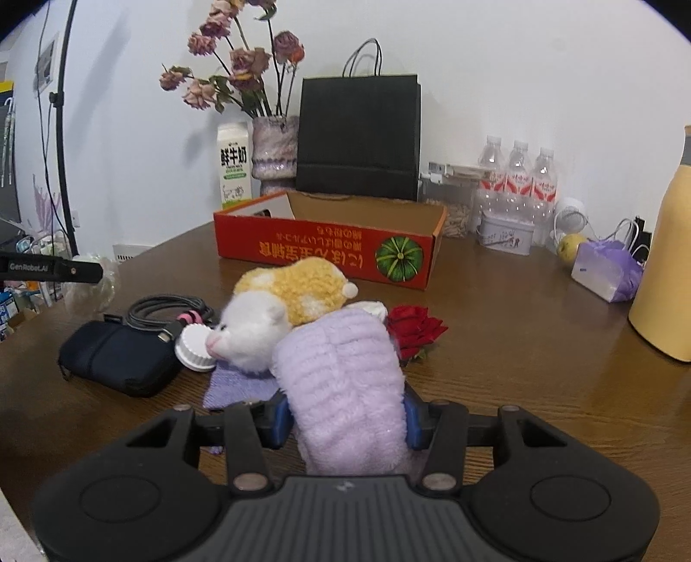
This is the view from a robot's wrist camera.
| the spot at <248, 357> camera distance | 21.3 cm |
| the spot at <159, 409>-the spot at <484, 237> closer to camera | the spot at <159, 409> |
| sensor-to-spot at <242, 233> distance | 43.9 cm |
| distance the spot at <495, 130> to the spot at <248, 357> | 68.3 cm |
